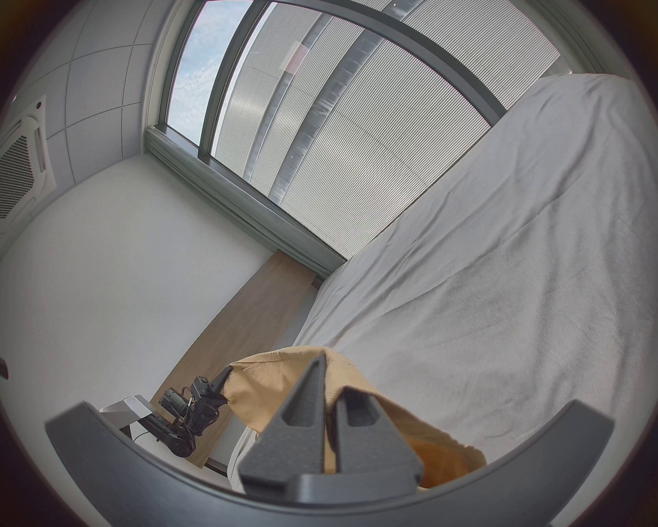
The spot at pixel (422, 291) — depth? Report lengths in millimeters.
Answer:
403 mm
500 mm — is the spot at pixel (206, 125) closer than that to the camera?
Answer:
No
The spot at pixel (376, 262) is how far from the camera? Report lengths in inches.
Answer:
31.1 in
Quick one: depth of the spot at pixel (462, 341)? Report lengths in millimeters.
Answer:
230 mm
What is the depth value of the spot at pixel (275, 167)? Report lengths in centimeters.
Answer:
120.3 cm
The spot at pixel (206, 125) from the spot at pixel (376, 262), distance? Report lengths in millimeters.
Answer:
1716 mm
